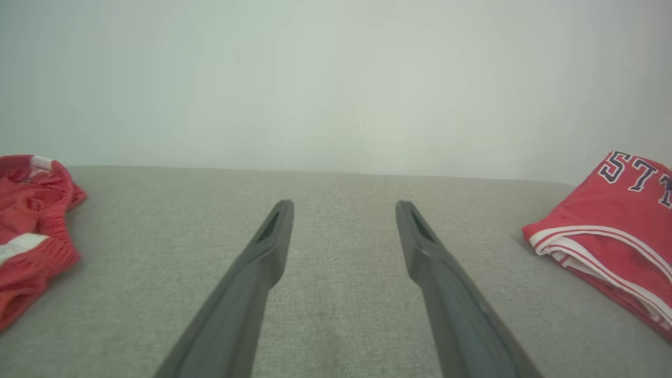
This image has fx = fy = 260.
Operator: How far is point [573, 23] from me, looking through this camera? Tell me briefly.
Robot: The distance from the camera to point [573, 23] is 53.8 cm.
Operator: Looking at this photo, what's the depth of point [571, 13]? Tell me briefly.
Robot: Relative to the camera, point [571, 13] sits at a depth of 52.5 cm.
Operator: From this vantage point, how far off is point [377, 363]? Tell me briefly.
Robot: The z-distance from the camera to point [377, 363] is 15.8 cm.
